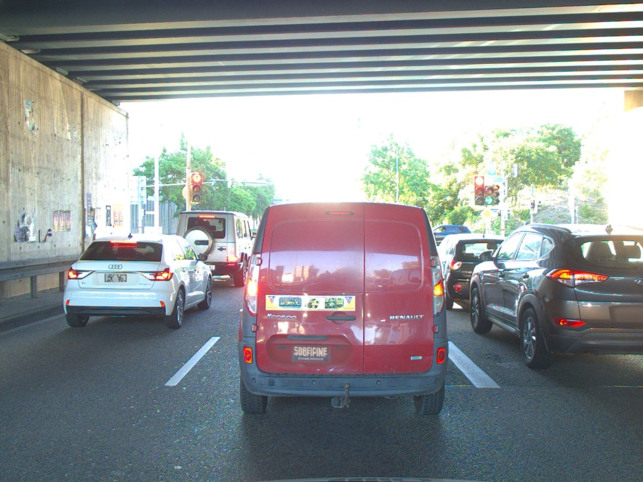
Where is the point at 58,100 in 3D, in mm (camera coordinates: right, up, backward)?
(-6002, 3052, -15018)

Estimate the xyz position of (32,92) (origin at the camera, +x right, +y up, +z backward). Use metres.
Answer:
(-6.05, 2.97, -13.83)

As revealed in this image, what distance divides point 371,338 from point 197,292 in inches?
274

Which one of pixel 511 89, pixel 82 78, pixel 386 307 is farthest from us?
pixel 511 89

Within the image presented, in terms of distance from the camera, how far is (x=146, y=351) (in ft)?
27.7

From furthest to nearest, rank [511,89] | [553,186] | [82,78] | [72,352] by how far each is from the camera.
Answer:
1. [553,186]
2. [511,89]
3. [82,78]
4. [72,352]

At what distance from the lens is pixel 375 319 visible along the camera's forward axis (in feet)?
16.5

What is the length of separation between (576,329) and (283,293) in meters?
3.48

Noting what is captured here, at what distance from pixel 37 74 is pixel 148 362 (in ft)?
28.9

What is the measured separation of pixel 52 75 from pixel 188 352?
9.16 meters

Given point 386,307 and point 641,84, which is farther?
point 641,84

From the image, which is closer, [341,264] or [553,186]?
[341,264]

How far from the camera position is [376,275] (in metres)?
5.08

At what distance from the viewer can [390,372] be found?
502cm

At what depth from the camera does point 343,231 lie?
5.09 m

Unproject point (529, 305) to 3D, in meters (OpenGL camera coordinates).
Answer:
(2.48, -0.73, -7.65)

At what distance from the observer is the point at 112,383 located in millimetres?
6665

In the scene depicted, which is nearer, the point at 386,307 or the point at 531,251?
the point at 386,307

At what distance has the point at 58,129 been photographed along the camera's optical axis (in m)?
15.0

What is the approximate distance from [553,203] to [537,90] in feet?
178

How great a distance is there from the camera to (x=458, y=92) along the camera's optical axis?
1854cm

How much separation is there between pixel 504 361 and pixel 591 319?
4.59ft

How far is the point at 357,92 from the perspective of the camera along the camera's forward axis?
62.1 feet
